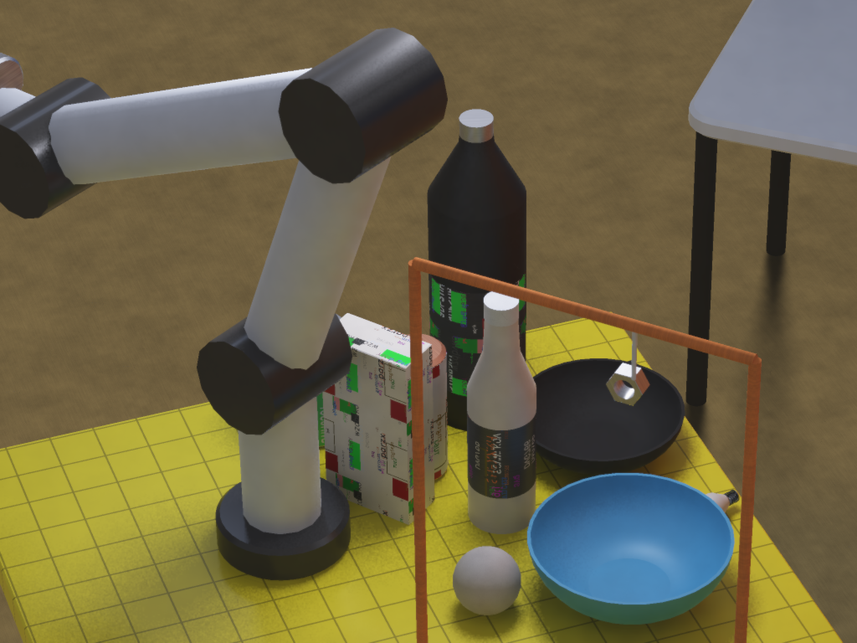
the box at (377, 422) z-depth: 2.88 m
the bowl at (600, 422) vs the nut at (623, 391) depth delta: 0.60 m
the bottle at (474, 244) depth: 2.91 m
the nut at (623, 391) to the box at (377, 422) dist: 0.48 m
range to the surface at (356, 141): 2.52 m
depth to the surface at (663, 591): 2.84 m
